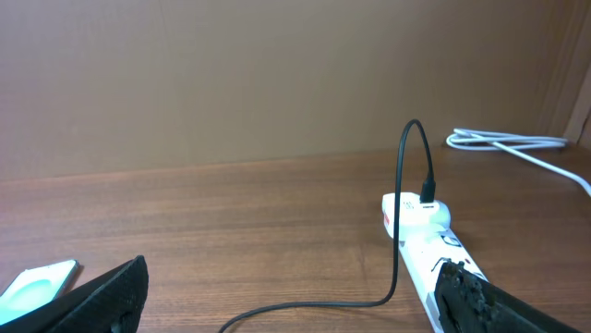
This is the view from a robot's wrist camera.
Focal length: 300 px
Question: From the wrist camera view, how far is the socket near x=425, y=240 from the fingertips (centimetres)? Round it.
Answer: It's 28 cm.

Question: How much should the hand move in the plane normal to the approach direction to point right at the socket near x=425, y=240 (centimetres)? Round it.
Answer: It's 15 cm to the right and 14 cm down.

